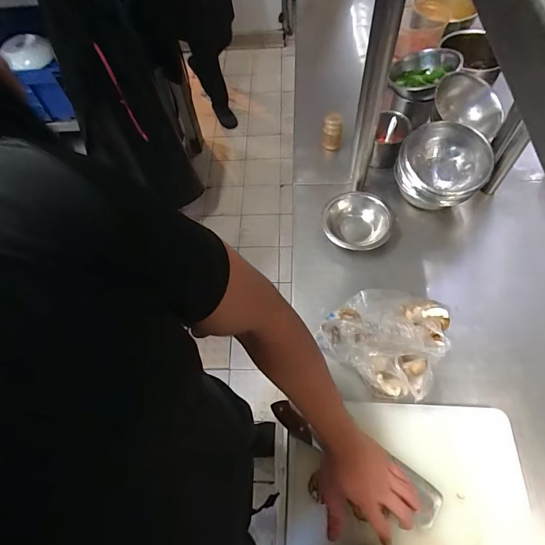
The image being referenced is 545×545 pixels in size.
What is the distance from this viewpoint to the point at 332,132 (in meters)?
0.897

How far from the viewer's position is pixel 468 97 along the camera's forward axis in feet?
2.725

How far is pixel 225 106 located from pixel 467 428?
1920 millimetres

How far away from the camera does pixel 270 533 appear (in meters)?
1.225

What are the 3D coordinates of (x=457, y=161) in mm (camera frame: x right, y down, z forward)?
(397, -238, 789)

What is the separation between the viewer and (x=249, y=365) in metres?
1.473

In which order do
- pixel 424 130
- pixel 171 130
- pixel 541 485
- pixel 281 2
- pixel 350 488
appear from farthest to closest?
pixel 281 2 → pixel 171 130 → pixel 424 130 → pixel 541 485 → pixel 350 488

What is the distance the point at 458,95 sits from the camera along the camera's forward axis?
0.833 metres

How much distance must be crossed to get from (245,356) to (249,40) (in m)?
2.076

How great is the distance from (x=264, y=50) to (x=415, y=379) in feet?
7.608

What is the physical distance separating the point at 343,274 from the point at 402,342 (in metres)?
0.239

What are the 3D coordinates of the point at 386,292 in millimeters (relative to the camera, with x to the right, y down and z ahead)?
(216, 38, 696)

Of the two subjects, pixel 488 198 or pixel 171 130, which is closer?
pixel 488 198

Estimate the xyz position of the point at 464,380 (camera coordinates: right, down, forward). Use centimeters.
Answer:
(33.9, 19.0, 64.9)

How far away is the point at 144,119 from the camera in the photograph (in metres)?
1.495

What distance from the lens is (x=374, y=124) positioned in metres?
0.780

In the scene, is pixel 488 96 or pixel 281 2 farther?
pixel 281 2

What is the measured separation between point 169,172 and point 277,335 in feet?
4.624

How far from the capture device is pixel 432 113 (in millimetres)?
886

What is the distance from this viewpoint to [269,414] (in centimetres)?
140.9

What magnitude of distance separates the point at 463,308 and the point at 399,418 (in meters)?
0.268

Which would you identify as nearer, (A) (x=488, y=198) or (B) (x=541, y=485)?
(B) (x=541, y=485)

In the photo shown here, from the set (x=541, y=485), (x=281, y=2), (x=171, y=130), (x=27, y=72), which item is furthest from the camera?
(x=281, y=2)
